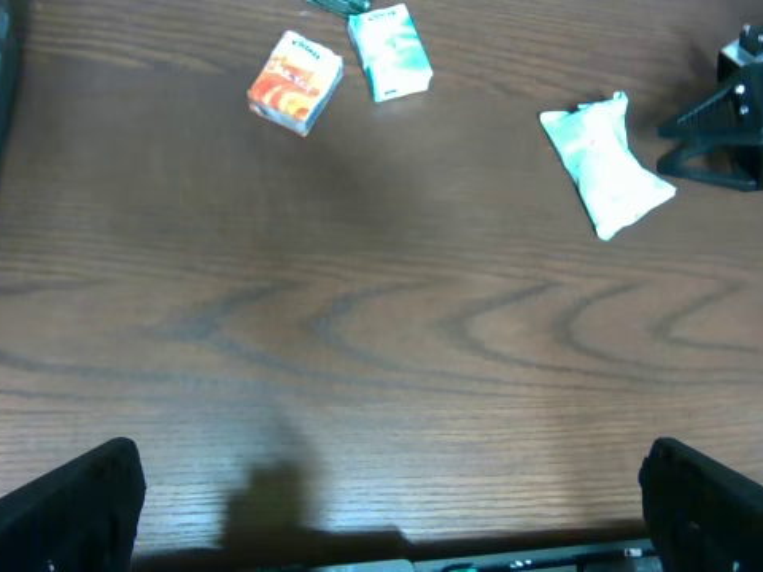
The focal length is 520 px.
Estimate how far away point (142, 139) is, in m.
0.412
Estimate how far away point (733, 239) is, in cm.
49.7
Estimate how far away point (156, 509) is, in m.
0.360
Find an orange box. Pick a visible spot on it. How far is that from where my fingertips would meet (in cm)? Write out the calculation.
Where the fingertips would meet: pixel (380, 470), depth ≈ 9.5 cm
Orange box: pixel (293, 88), depth ≈ 41.4 cm
Ahead = object depth - fingertip depth = 41.4 - 9.5 = 31.9 cm
Right of the fingertips ≈ -7.4 cm
Down from the fingertips ≈ -19.4 cm
Distance = sqrt(ahead^2 + right^2 + down^2) = sqrt(31.9^2 + (-7.4)^2 + (-19.4)^2) = 38.1 cm
